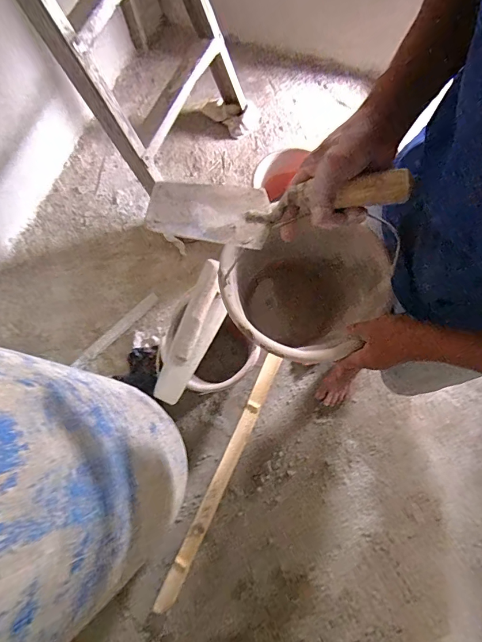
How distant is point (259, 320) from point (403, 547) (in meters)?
0.866

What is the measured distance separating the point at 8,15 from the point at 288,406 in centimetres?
130.7

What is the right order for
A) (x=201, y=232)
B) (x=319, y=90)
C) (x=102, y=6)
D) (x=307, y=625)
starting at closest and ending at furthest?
(x=201, y=232) → (x=102, y=6) → (x=307, y=625) → (x=319, y=90)

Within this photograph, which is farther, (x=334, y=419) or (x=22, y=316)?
(x=22, y=316)

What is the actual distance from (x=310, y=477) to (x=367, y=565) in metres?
0.283

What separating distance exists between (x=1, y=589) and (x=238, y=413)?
86.3 cm

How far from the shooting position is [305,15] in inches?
62.89

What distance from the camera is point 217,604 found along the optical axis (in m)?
1.035

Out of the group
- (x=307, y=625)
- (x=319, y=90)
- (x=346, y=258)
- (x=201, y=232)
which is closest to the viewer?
(x=201, y=232)

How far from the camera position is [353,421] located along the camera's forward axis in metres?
1.143

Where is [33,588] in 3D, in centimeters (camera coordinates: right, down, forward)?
(-20.4, 26.5, 37.4)

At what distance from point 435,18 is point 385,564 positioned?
1.219 metres

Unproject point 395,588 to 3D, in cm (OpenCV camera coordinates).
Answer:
(43.3, 75.1, 101.9)

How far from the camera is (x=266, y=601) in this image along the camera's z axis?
103.9 cm

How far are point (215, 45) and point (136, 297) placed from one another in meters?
0.826

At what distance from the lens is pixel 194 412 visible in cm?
117.5

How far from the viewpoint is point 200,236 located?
0.431 m

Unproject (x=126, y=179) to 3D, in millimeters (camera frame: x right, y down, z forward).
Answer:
(-428, -533, 1443)

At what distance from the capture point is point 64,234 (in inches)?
54.13

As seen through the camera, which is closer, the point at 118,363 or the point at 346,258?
the point at 346,258

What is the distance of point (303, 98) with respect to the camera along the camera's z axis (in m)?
1.517

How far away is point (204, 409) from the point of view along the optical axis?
3.859ft

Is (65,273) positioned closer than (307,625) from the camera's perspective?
No
